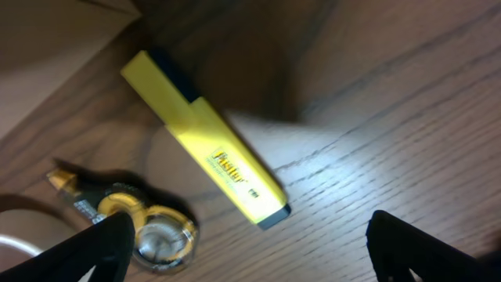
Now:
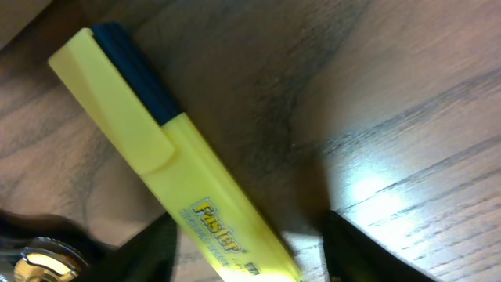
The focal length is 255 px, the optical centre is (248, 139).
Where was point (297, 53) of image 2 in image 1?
[282, 50]
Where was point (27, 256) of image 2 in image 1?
[108, 196]
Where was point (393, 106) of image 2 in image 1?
[344, 80]
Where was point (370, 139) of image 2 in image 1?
[331, 102]
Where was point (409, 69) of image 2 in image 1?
[352, 56]
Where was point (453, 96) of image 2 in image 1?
[380, 72]
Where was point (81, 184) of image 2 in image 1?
[141, 146]
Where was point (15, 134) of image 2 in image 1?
[96, 113]
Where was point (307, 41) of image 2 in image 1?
[287, 42]
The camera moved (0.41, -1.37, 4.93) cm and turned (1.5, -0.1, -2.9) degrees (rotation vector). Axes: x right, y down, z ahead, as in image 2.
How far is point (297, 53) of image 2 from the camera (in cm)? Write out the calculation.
Same point in image 1: (282, 50)
Lens distortion: small
With the camera's turn undone = (282, 50) rotated by (-1.5, 0.1, 2.9) degrees = (286, 59)
Disparity in x = 286 − 297 = -11 px
Pixels from centre = 286 − 248 = 38 px
Depth = (focal length × move right − pixels from centre × move ahead) / disparity = (255 × 0.41 − 38 × 4.93) / (-11) = (104.55 − 187.34) / (-11) = -82.79 / (-11) = 7.5 cm
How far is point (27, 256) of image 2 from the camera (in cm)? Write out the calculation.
Same point in image 1: (108, 196)
Lens distortion: small
With the camera's turn undone = (108, 196) rotated by (-1.5, 0.1, 2.9) degrees = (105, 196)
Disparity in x = 105 − 27 = 78 px
Pixels from centre = 105 − 248 = -143 px
Depth = (focal length × move right − pixels from centre × move ahead) / disparity = (255 × 0.41 − (-143) × 4.93) / 78 = (104.55 − (-704.99)) / 78 = 809.54 / 78 = 10.4 cm
